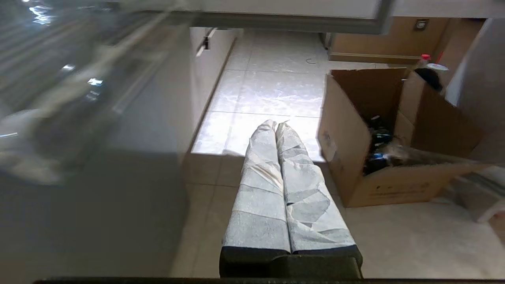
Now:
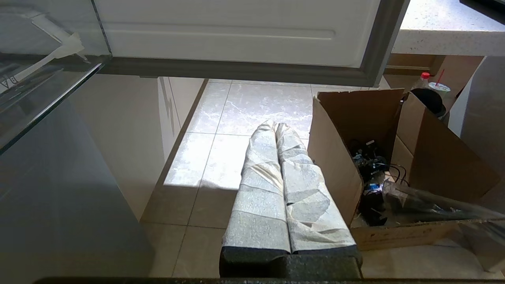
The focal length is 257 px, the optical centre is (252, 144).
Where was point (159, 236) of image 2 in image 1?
[191, 193]
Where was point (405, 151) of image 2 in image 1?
[406, 122]
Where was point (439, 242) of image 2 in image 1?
[435, 200]
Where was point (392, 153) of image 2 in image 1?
[395, 126]
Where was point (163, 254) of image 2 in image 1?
[195, 207]
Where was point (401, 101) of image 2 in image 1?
[403, 80]
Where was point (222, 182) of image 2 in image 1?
[243, 151]
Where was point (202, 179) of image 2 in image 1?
[225, 149]
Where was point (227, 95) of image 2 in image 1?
[243, 80]
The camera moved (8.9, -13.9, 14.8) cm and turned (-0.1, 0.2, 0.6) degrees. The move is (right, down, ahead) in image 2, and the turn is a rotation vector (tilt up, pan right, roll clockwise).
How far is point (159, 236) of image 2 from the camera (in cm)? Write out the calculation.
In image 1: (191, 193)
Lens distortion: small
Corrected for the turn = (191, 193) rotated by (0.1, -0.2, -0.6) degrees = (191, 193)
Disparity in y = 193 - 236 = -43 px
Pixels from centre = 193 - 144 = 49 px
Depth = (focal length · move down - pixels from centre · move ahead) / disparity = (257 · (-13.9) - 49 · 14.8) / (-43) = (-3572.3 - 725.2) / (-43) = -4297.5 / (-43) = 99.9 cm
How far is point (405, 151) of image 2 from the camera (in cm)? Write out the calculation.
In image 1: (406, 122)
Lens distortion: small
Corrected for the turn = (406, 122) rotated by (0.1, -0.2, -0.6) degrees = (405, 120)
Disparity in y = 120 - 151 = -31 px
Pixels from centre = 120 - 144 = -24 px
Depth = (focal length · move down - pixels from centre · move ahead) / disparity = (257 · (-13.9) - (-24) · 14.8) / (-31) = (-3572.3 - (-355.2)) / (-31) = -3217.1 / (-31) = 103.8 cm
